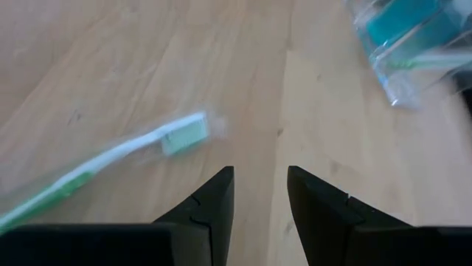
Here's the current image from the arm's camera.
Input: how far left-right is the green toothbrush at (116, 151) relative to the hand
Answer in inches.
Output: left: 3 inches
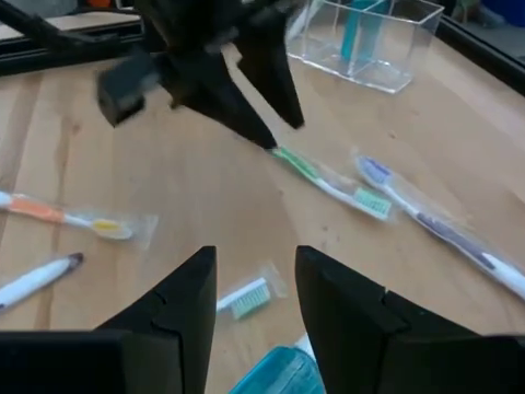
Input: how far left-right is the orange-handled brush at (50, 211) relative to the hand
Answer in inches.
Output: left: 6 inches
